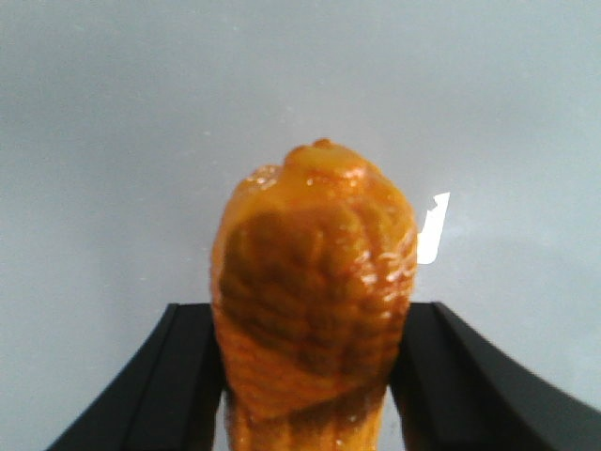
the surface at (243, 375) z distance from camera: 93 millimetres
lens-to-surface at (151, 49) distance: 109 millimetres
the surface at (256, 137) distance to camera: 118 millimetres
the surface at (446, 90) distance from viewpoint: 113 millimetres
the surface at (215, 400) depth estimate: 101 millimetres
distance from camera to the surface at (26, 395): 154 millimetres
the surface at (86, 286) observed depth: 137 millimetres
